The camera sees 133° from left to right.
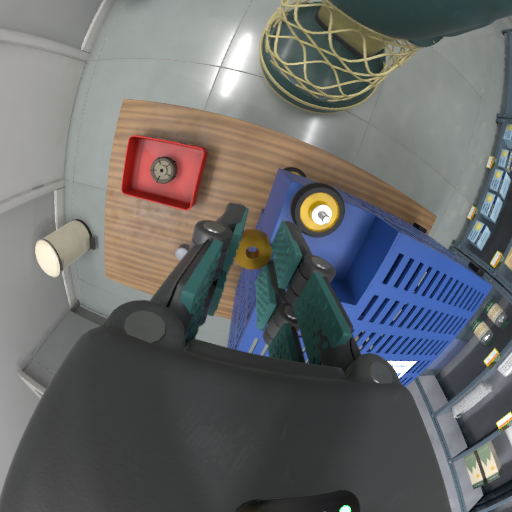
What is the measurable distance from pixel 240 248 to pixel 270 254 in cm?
1.9

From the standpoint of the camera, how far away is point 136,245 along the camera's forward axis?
1.672 ft

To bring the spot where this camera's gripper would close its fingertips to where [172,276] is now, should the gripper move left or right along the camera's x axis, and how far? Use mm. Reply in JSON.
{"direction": "left", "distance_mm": 22}

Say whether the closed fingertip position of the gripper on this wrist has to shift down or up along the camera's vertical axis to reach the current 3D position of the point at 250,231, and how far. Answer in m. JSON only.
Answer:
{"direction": "up", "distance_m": 0.018}

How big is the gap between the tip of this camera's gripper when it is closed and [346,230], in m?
0.16

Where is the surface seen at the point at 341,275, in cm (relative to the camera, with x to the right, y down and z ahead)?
(11.3, 2.6, 27.5)

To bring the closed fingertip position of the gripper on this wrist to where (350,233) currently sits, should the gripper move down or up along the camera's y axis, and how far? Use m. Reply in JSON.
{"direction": "up", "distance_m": 0.030}

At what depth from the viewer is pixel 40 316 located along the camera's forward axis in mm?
1013

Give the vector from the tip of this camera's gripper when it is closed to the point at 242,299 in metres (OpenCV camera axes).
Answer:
(-0.020, 0.069, 0.231)

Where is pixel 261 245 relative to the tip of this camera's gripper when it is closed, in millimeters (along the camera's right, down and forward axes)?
(6, -9, 6)

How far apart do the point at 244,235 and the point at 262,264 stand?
0.074ft

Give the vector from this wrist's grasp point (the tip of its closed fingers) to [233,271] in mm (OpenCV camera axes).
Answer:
(-53, 35, 410)

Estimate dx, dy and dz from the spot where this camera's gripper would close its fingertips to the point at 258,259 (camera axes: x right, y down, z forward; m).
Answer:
(0.004, -0.001, 0.011)

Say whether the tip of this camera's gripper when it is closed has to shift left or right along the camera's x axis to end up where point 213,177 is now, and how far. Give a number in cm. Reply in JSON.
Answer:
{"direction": "left", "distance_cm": 8.6}

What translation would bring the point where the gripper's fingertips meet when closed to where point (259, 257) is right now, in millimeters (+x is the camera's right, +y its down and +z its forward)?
(5, -2, 10)

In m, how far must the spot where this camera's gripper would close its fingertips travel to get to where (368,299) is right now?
0.17

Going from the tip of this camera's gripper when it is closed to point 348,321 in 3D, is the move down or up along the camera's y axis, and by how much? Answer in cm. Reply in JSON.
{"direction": "down", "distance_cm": 1.8}

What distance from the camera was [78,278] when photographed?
54.53 inches

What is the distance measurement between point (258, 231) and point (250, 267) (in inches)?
0.94

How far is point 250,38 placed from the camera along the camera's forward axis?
705mm
